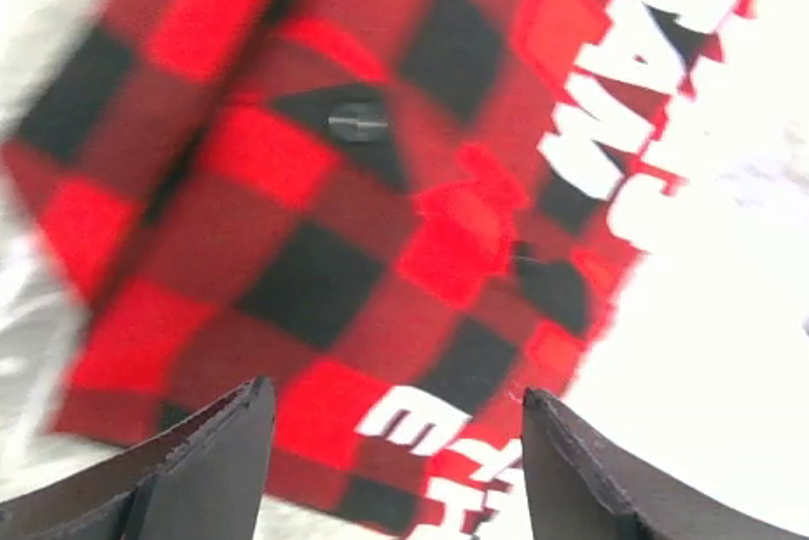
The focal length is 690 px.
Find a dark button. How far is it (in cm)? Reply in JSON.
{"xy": [352, 121], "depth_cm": 20.8}
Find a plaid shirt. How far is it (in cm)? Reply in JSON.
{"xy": [287, 173], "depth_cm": 20.4}
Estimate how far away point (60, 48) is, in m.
0.19
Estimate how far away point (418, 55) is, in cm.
21.6
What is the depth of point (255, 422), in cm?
13.4
